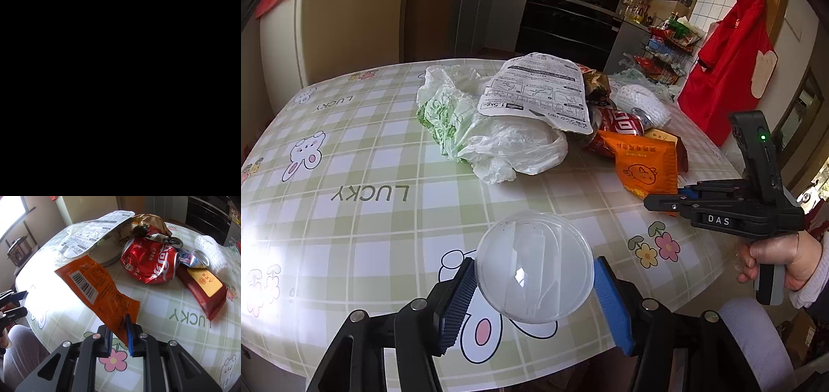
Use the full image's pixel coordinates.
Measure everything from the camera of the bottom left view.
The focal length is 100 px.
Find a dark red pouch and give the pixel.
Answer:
(204, 290)

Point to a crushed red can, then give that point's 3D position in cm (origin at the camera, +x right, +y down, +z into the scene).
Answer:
(149, 262), at (5.1, -5.7, 16.2)

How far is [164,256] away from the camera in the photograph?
136 mm

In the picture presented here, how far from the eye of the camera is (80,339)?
136mm

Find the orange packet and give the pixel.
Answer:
[97,290]

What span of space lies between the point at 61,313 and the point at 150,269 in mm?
186

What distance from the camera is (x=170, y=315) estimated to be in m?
0.137

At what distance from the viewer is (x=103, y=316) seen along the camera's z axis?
80 millimetres

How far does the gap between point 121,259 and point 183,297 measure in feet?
0.427

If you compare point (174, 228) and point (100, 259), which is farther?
point (174, 228)

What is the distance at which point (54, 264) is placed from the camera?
0.162 metres

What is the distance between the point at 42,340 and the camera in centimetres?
14.0

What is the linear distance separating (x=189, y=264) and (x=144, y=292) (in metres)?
0.107

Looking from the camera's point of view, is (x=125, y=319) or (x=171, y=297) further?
(x=171, y=297)

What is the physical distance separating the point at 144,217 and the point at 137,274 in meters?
0.114

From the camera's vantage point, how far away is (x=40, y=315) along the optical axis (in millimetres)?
169

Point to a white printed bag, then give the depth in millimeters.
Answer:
(90, 229), 166 millimeters

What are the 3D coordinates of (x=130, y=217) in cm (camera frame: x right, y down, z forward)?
(2.1, -14.9, 14.5)

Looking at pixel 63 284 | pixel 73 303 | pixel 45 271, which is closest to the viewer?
pixel 73 303

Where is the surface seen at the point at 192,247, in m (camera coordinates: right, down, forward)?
(0.231, -0.149, 0.218)

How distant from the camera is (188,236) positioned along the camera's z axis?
0.255 m
